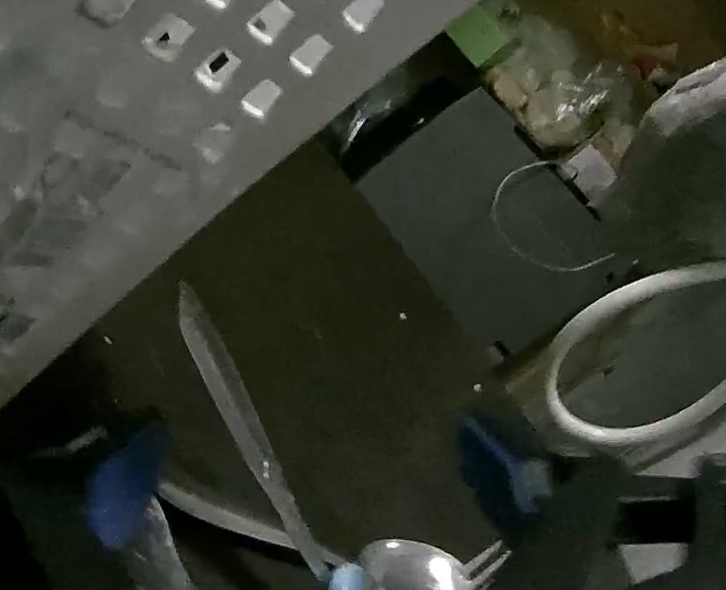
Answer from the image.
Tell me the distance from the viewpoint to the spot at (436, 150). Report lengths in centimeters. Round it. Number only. 118
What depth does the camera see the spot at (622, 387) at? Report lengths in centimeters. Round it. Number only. 79
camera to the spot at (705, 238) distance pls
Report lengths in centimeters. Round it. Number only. 65
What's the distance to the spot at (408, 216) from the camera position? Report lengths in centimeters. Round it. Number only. 120
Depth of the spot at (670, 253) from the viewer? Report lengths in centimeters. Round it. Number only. 68
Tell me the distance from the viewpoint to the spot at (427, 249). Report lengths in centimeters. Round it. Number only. 119
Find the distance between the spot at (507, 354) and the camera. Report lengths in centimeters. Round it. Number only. 113
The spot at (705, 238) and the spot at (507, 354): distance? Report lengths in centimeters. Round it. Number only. 52
